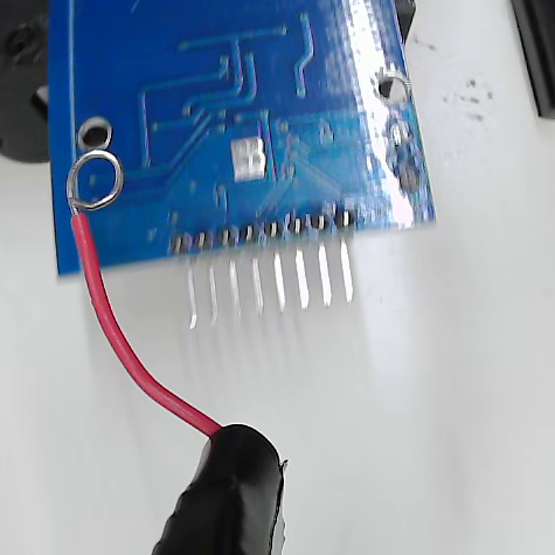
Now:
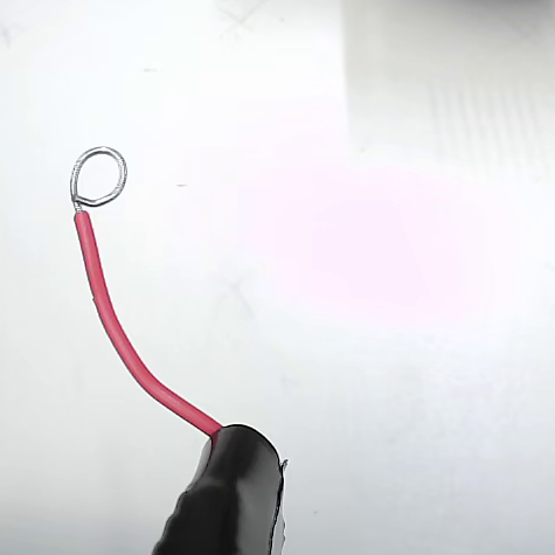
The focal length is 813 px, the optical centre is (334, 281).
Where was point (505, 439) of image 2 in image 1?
out of view
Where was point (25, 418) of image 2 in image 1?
out of view
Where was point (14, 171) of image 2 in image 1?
out of view
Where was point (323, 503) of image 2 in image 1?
out of view
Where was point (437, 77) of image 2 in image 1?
[161, 298]
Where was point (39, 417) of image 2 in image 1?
out of view
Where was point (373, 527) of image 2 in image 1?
out of view
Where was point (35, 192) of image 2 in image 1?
out of view
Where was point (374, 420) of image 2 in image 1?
out of view
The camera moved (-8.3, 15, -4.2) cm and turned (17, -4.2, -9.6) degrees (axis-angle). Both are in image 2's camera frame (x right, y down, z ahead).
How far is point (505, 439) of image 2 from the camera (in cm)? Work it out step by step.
In image 1: out of view, so can't triangulate
Depth by eye ≈ 23.5 cm
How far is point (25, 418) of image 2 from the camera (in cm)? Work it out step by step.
In image 1: out of view, so can't triangulate
Depth by eye ≈ 23.6 cm
